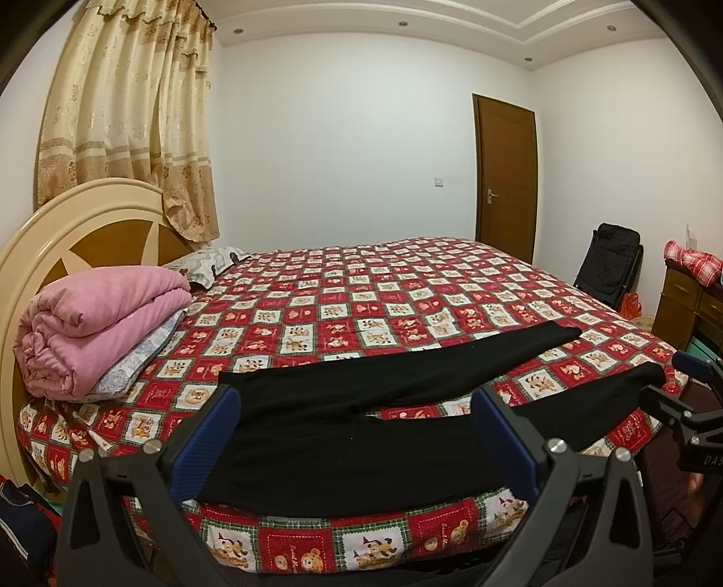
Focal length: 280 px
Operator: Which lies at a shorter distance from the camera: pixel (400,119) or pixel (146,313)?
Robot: Pixel (146,313).
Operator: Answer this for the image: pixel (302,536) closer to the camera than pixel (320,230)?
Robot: Yep.
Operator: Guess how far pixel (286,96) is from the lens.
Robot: 1.94 m.
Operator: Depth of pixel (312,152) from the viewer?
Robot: 2.18 m.
